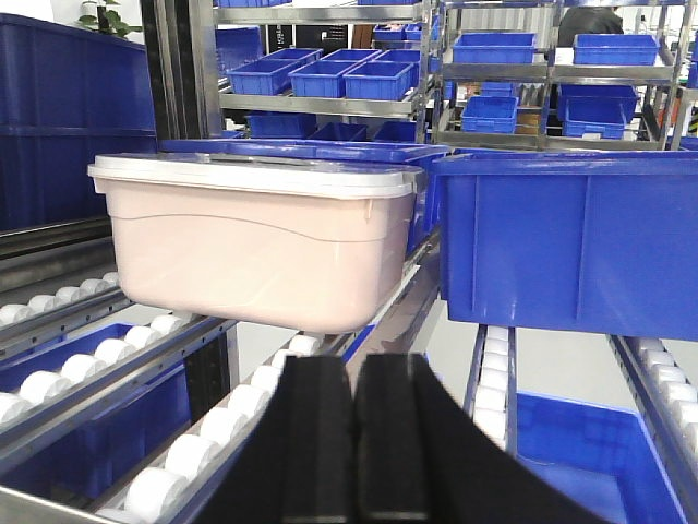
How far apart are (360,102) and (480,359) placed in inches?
73.78

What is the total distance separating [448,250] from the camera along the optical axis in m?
0.549

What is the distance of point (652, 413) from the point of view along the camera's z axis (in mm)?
439

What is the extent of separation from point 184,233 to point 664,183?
427 millimetres

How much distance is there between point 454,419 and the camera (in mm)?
92

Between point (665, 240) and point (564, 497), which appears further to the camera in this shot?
point (665, 240)

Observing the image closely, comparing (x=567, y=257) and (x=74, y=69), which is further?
(x=74, y=69)

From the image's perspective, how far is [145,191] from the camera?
505 mm

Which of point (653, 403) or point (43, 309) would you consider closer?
point (653, 403)

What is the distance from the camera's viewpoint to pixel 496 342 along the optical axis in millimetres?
518

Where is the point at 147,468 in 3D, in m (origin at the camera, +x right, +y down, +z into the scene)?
(-0.119, 0.132, 0.325)

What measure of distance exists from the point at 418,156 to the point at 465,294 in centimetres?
19.2

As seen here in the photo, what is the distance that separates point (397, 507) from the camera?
7.4 centimetres

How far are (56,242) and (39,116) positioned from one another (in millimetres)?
201

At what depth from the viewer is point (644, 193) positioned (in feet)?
1.575

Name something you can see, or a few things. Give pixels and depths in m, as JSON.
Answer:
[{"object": "large blue bin", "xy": [562, 239], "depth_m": 0.511}, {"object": "white bin", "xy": [256, 246], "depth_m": 0.486}]

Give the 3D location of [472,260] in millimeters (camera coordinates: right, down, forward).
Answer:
(123, 14, 542)

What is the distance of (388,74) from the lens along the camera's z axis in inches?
90.24
